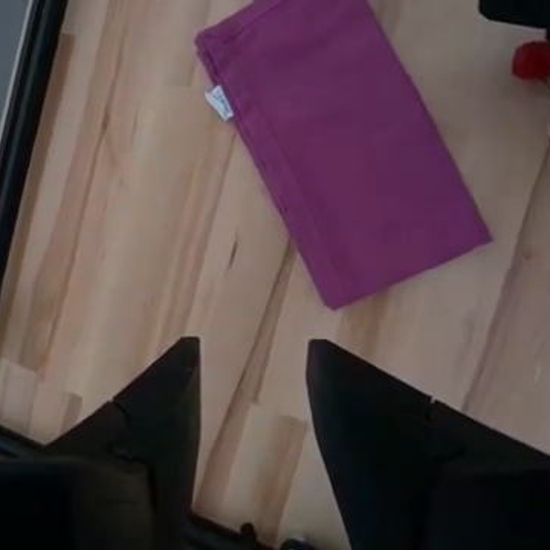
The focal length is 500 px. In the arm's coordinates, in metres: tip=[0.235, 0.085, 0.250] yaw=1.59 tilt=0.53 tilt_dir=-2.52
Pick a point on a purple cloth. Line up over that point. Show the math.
Purple cloth: pixel (373, 199)
Spot straight below the gripper: (338, 333)
Error right in the picture ≈ 0.027 m
Error up in the picture ≈ 0.094 m
Picture right, in the arm's axes = (cos(yaw), sin(yaw)) = (cos(1.59), sin(1.59)) = (-0.019, 1.000)
Picture up, in the arm's axes = (-sin(yaw), cos(yaw)) = (-1.000, -0.019)
Move = error right * picture right + error up * picture up = 0.027 * (-0.019, 1.000) + 0.094 * (-1.000, -0.019) = (-0.095, 0.025) m
Target = tip + move = (0.235, 0.085) + (-0.095, 0.025) = (0.140, 0.110) m
Length of the move = sqrt((-0.095)^2 + 0.025^2) = 0.098 m
Lined up already (within 0.02 m)? 0.098 >= 0.02, so no
